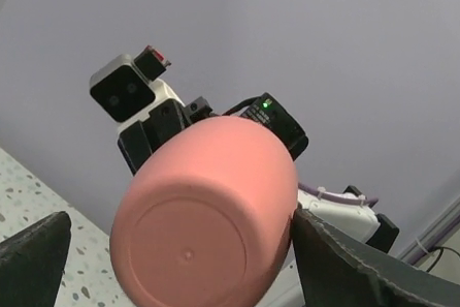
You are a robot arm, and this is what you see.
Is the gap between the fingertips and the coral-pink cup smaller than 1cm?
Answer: no
